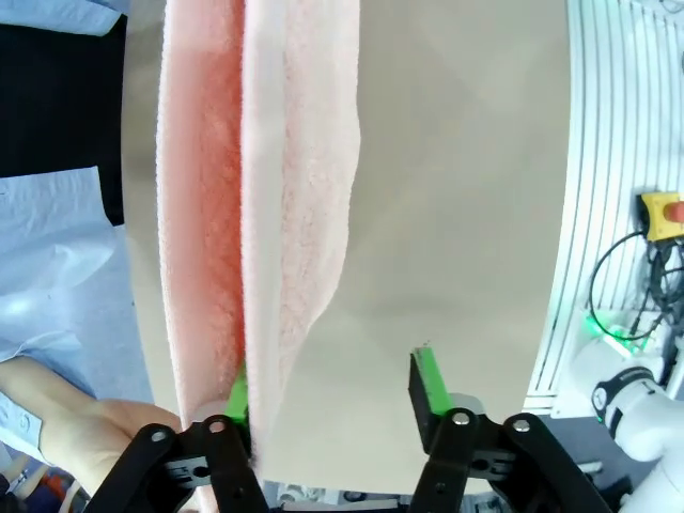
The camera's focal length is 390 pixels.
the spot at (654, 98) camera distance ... 491 mm
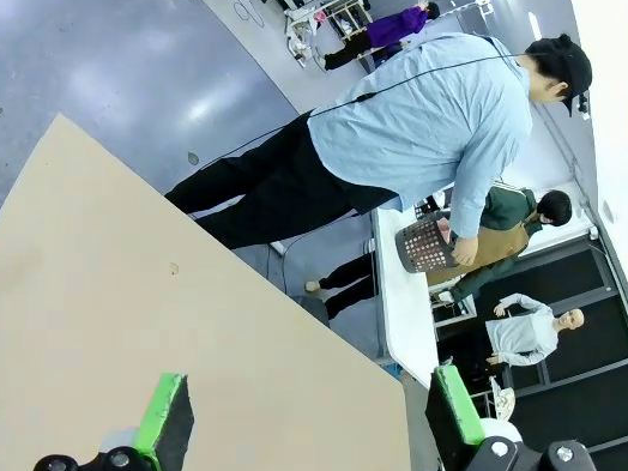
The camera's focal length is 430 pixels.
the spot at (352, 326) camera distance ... 3093 mm
